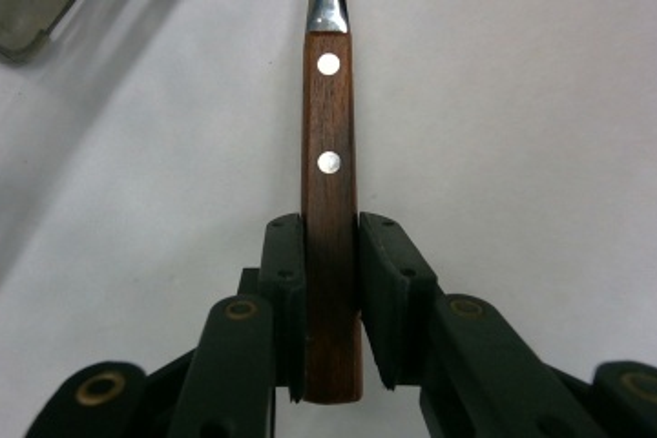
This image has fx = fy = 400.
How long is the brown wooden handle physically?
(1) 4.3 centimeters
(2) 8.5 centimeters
(2)

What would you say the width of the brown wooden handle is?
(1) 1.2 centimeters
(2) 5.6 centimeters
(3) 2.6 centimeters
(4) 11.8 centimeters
(1)

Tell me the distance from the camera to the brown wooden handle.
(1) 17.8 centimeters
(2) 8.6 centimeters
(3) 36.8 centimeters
(2)

